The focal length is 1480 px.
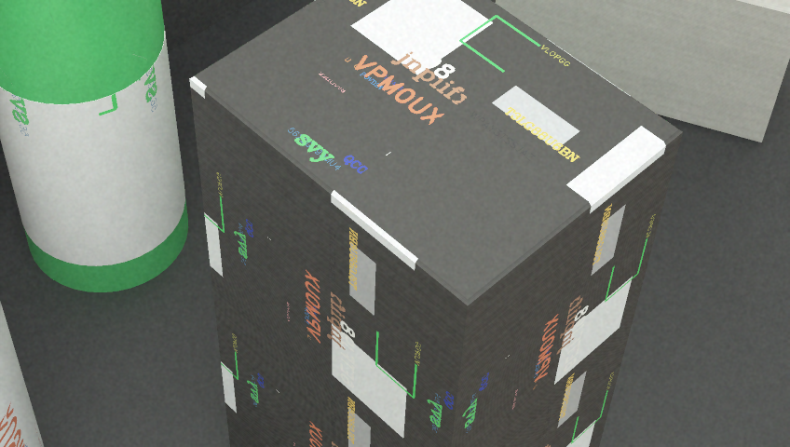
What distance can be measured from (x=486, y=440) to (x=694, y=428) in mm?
147

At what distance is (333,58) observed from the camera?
0.336 m

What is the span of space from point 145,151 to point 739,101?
22.1 cm

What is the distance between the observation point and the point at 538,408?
36.7 centimetres

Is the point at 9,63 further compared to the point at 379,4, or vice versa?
the point at 9,63

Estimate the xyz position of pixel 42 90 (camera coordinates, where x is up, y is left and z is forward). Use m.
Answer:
(0.038, 0.102, 0.429)

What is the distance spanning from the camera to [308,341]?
0.365 meters

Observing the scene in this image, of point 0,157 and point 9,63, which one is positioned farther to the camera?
point 0,157

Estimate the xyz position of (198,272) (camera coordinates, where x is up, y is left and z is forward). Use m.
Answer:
(-0.017, 0.068, 0.512)

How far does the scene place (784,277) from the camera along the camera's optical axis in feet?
1.700

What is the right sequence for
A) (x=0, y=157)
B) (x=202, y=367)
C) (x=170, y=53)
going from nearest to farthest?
1. (x=202, y=367)
2. (x=0, y=157)
3. (x=170, y=53)

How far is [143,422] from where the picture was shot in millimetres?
474

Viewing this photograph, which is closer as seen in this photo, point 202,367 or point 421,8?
point 421,8

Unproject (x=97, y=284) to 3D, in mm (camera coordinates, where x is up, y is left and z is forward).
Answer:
(-21, 101, 502)

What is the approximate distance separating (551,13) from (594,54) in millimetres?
23

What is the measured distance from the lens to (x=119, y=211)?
475mm

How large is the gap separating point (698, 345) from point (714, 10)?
11.8 centimetres

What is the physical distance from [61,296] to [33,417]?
0.265 feet

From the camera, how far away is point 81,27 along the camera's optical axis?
0.418 metres

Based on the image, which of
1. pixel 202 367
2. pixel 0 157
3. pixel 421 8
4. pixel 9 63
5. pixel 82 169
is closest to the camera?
pixel 421 8

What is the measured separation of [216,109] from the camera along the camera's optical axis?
0.330 m

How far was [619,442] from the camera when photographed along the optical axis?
0.474m

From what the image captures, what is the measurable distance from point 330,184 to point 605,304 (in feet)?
0.273
